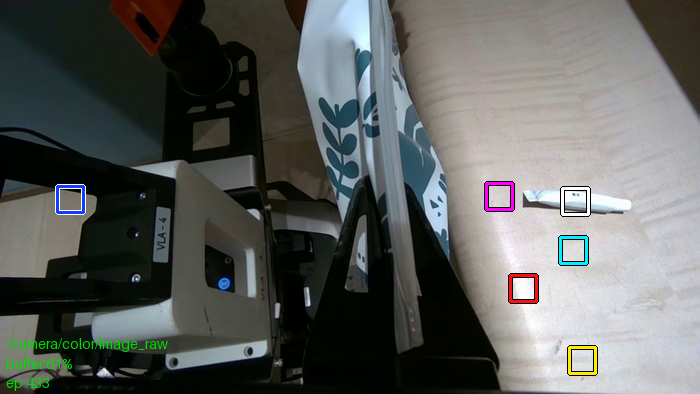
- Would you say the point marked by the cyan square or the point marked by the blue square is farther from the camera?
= point marked by the blue square
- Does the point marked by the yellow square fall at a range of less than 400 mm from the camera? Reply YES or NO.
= YES.
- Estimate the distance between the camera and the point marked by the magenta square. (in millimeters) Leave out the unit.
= 286
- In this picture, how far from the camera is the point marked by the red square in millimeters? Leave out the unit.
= 261
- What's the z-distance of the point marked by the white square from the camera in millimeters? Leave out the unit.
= 265
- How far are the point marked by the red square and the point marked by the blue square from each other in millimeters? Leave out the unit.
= 1566
